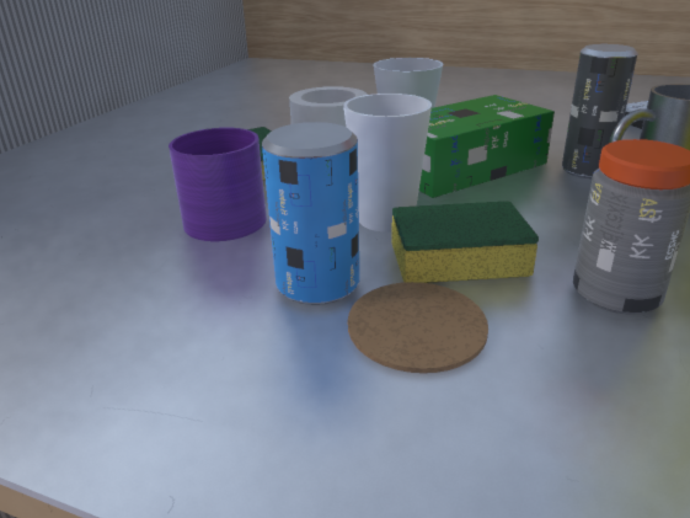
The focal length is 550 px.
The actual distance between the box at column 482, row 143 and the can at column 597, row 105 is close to 0.120 m.
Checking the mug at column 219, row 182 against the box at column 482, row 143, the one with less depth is the mug.
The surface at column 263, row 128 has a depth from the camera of 0.691 m.
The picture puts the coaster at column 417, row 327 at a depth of 0.381 m.
